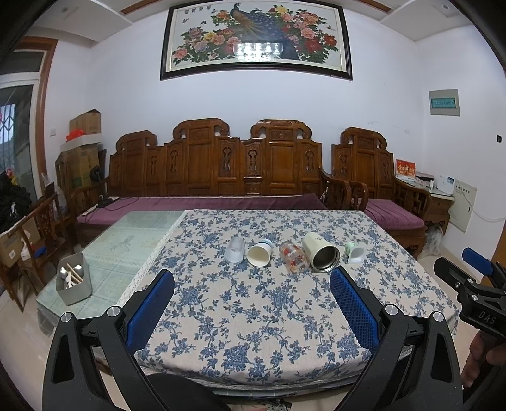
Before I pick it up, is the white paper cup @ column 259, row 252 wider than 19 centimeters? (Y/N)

N

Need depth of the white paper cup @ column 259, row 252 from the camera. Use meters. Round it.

approx. 0.57 meters

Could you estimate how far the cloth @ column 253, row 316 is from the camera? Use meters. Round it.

approx. 0.40 meters

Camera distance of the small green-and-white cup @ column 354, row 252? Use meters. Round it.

approx. 0.59 meters

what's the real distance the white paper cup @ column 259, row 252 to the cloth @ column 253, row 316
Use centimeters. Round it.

approx. 21 centimeters

